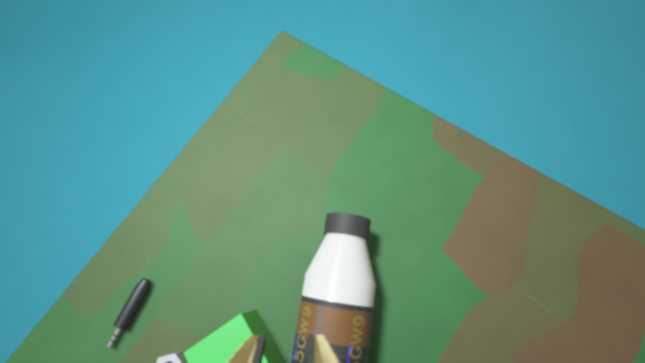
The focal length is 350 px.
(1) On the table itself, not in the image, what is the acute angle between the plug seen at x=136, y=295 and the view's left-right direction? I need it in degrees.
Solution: 66
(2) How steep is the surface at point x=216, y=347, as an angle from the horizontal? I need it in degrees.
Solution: 0
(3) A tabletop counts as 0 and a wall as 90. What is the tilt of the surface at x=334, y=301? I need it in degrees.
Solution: 4
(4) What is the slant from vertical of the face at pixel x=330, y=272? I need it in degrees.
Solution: 65
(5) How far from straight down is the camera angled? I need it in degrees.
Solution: 17
